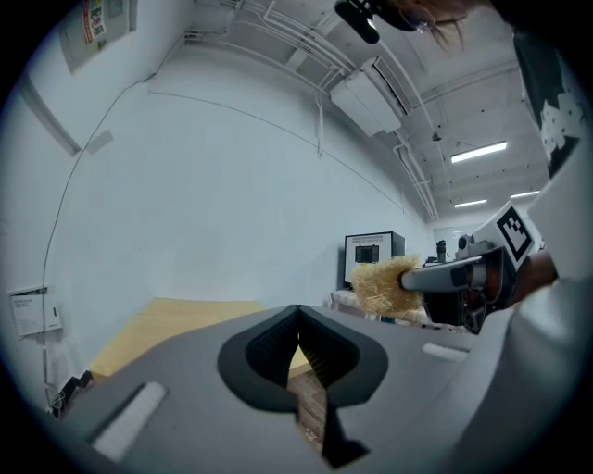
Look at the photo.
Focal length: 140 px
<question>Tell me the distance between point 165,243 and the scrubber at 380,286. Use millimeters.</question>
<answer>915 millimeters</answer>
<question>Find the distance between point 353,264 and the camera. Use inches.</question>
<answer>42.4 inches</answer>
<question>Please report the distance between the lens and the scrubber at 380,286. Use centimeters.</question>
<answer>14.5 centimeters</answer>
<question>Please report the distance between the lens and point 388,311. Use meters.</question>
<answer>0.137 meters</answer>
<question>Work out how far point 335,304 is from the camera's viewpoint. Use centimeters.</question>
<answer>99.0 centimeters</answer>
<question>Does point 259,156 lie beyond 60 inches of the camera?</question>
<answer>no</answer>
